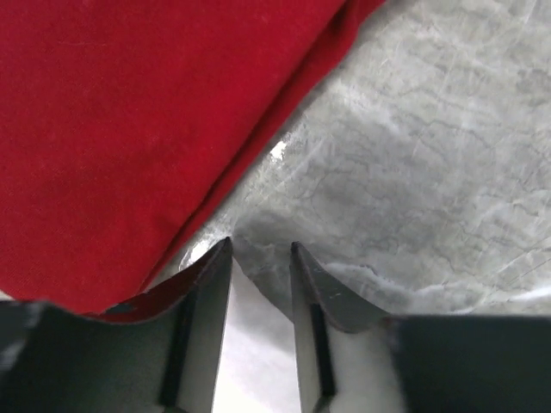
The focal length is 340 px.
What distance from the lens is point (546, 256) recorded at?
0.14 meters

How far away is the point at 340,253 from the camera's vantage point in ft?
0.50

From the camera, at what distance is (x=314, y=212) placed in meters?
0.15

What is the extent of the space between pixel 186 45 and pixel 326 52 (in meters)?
0.05

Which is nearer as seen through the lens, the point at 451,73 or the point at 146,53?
the point at 146,53

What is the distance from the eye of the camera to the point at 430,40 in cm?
13.5

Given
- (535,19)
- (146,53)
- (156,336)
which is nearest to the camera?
(156,336)

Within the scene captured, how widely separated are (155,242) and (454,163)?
0.414 feet

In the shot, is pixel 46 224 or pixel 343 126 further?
pixel 343 126

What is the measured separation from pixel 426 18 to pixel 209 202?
115 mm

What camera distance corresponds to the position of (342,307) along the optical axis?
0.08m

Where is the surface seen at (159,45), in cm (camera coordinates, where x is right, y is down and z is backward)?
(-3.6, -5.2, -10.6)

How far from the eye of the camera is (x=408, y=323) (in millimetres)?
33

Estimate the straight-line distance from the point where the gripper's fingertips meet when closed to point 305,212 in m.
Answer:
0.03

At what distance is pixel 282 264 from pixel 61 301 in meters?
0.09

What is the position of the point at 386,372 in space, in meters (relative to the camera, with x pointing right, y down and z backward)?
(0.012, 0.017, -0.035)

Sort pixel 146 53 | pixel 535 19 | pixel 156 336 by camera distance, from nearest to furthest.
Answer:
pixel 156 336 → pixel 146 53 → pixel 535 19

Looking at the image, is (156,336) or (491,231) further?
(491,231)

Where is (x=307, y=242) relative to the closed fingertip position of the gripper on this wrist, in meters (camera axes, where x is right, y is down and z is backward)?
(0.021, -0.003, -0.003)

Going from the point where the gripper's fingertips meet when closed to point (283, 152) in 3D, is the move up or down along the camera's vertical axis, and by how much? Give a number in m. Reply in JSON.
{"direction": "up", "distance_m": 0.042}

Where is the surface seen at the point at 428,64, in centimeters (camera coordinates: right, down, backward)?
(6.3, -5.9, -13.7)

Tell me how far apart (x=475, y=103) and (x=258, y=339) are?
0.14 m

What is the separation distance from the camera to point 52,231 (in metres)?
0.12

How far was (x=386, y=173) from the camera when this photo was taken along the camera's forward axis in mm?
144

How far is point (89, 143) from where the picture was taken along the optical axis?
0.11 meters

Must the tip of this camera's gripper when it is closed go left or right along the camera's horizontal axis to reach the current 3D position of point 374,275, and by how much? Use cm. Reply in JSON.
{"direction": "right", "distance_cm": 5.1}

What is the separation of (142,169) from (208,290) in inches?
2.01
